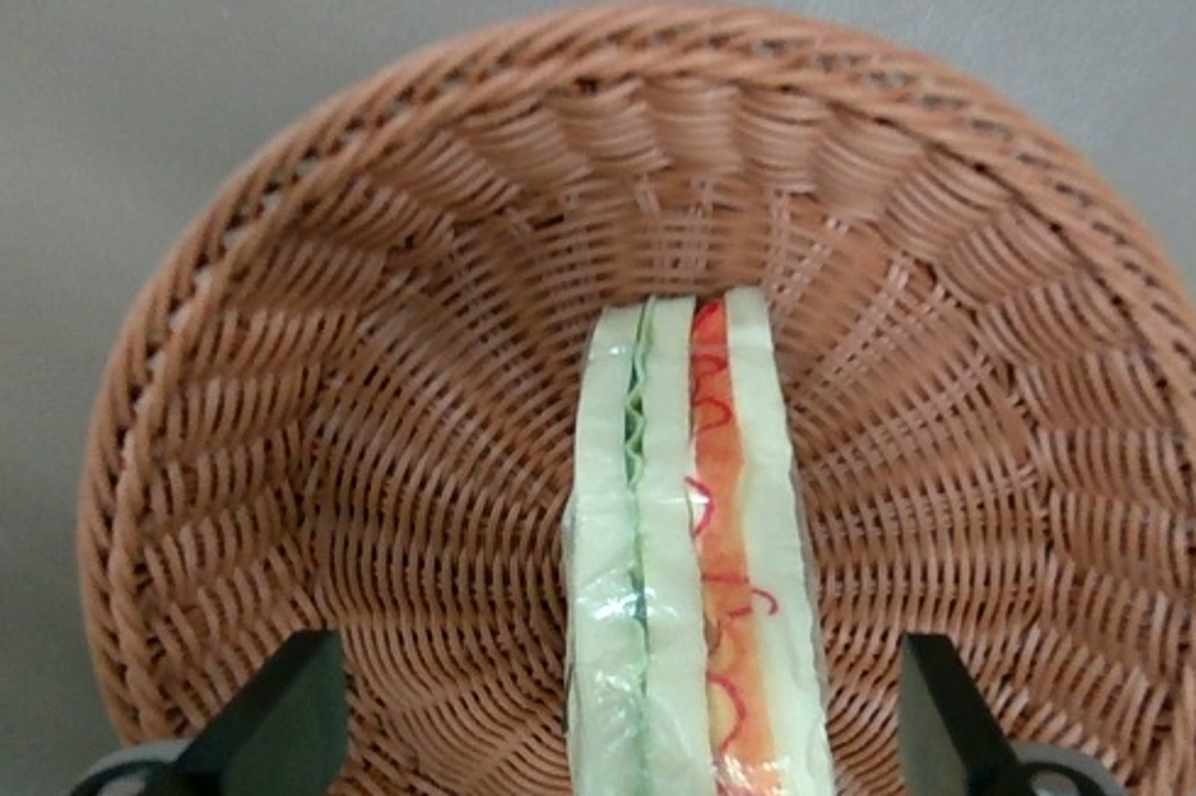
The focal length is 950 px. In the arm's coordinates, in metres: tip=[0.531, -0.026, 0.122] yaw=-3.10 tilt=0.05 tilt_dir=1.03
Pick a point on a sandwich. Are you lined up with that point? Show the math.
Sandwich: pixel (694, 601)
Where the gripper would land: (648, 545)
Gap right in the image ~ 0.011 m
Gap up in the image ~ -0.008 m
Image right, in the arm's axes = (cos(yaw), sin(yaw)) = (cos(-3.10), sin(-3.10)) = (-0.999, -0.042)
Image up, in the arm's axes = (-sin(yaw), cos(yaw)) = (0.042, -0.999)
Move = gap right * image right + gap up * image up = 0.011 * (-0.999, -0.042) + (-0.008) * (0.042, -0.999) = (-0.011, 0.008) m
Target = tip + move = (0.531, -0.026) + (-0.011, 0.008) = (0.520, -0.018) m
Distance to move = sqrt((-0.011)**2 + 0.008**2) = 0.014 m
Lined up (within 0.02 m)? 0.014 < 0.02, so yes
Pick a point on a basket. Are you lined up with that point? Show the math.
Basket: pixel (401, 235)
Where the gripper would land: (648, 545)
Gap right in the image ~ -0.067 m
Gap up in the image ~ 0.063 m
Image right, in the arm's axes = (cos(yaw), sin(yaw)) = (cos(-3.10), sin(-3.10)) = (-0.999, -0.042)
Image up, in the arm's axes = (-sin(yaw), cos(yaw)) = (0.042, -0.999)
Move = gap right * image right + gap up * image up = -0.067 * (-0.999, -0.042) + 0.063 * (0.042, -0.999) = (0.070, -0.060) m
Target = tip + move = (0.531, -0.026) + (0.070, -0.060) = (0.601, -0.086) m
Distance to move = sqrt(0.070**2 + (-0.060)**2) = 0.092 m
Lined up (within 0.02 m)? 0.092 >= 0.02, so no
